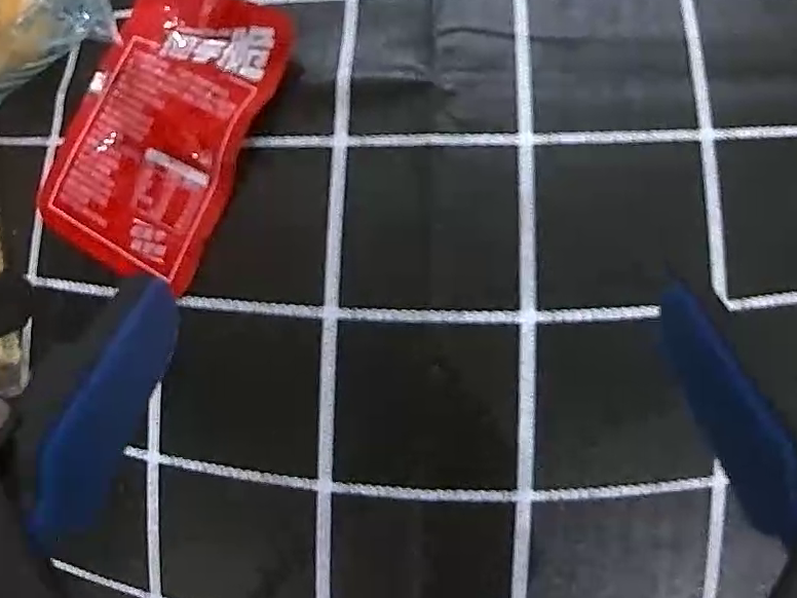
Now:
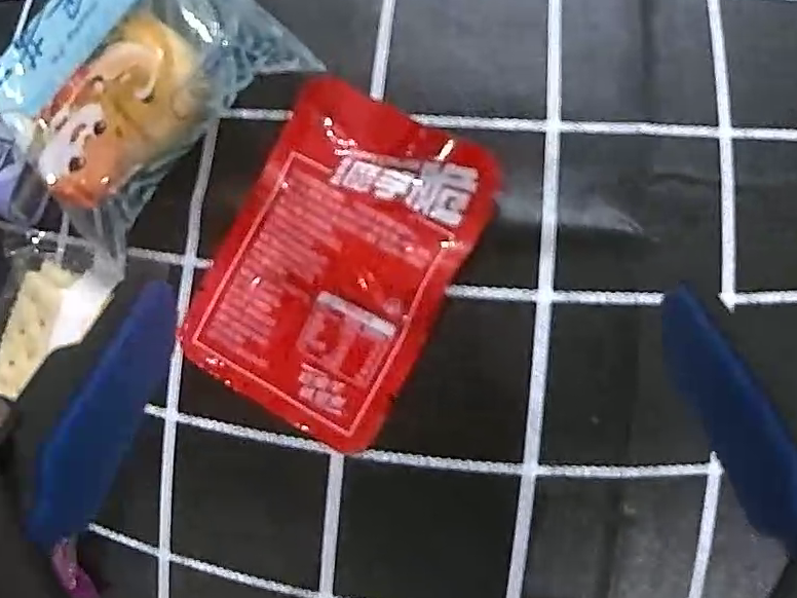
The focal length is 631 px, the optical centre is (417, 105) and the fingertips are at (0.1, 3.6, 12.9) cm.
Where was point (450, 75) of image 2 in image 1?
out of view
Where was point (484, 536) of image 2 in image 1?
[292, 383]
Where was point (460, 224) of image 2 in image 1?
[262, 78]
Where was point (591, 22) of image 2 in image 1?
out of view
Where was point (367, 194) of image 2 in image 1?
[186, 60]
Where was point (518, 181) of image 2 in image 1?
[319, 41]
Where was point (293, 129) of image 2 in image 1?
[135, 18]
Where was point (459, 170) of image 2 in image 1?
[261, 31]
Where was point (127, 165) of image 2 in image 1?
out of view
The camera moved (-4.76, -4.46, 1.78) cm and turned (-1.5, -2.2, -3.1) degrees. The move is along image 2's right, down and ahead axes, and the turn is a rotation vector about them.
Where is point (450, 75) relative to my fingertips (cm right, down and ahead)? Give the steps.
Same point in image 1: out of view, so can't triangulate
Depth ≈ 18.0 cm
Right of the camera = (x - centre x) · depth / focal length = (450 - 417) · 18.0 / 631 = 0.9 cm
Down from the camera = (y - centre y) · depth / focal length = (75 - 105) · 18.0 / 631 = -0.9 cm
Offset = (right, down, depth) - fingertips = (0.9, -0.9, 18.0) - (0.1, 3.6, 12.9) = (0.8, -4.5, 5.1) cm
If I closed now, would that point be between the fingertips? no
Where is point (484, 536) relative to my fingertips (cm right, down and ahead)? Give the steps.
Same point in image 1: (292, 383)
Lens distortion: too large to triangulate
Depth ≈ 13.4 cm
Right of the camera ≈ 1.7 cm
Down from the camera ≈ 11.1 cm
Offset = (right, down, depth) - fingertips = (1.7, 11.1, 13.4) - (0.1, 3.6, 12.9) = (1.6, 7.5, 0.5) cm
If I closed now, would that point be between the fingertips? no
